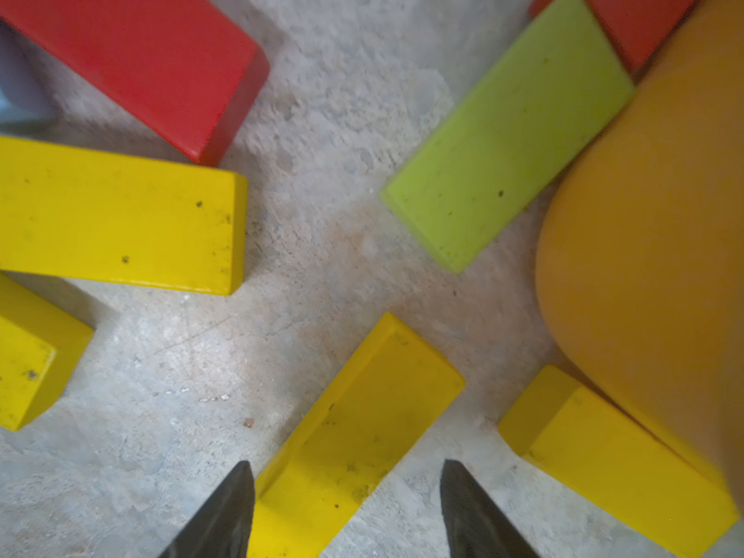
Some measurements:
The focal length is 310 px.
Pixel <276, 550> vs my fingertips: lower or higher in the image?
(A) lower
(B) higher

A

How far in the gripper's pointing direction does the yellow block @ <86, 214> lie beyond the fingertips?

0.015 meters

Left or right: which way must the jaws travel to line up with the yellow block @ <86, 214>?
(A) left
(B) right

A

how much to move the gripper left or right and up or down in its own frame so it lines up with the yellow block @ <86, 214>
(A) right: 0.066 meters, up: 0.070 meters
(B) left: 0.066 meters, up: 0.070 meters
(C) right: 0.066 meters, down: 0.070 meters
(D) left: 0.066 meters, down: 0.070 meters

B

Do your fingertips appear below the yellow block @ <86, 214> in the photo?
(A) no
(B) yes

B

